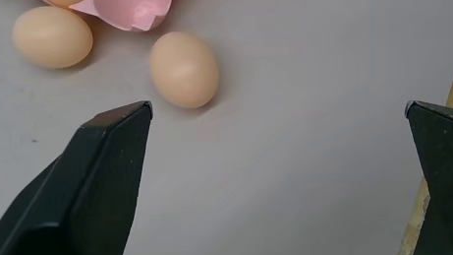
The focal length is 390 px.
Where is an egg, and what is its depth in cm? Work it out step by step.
Pixel: (183, 65)
Endpoints: (184, 32), (184, 106)
Apparent span = 106 - 32 = 74 px
True span ≈ 4.3 cm
Distance = focal length * true span / apparent span = 390 * 4.3 / 74 = 22.7 cm
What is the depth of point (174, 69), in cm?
21.1
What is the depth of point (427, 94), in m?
0.23
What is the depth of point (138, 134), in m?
0.09
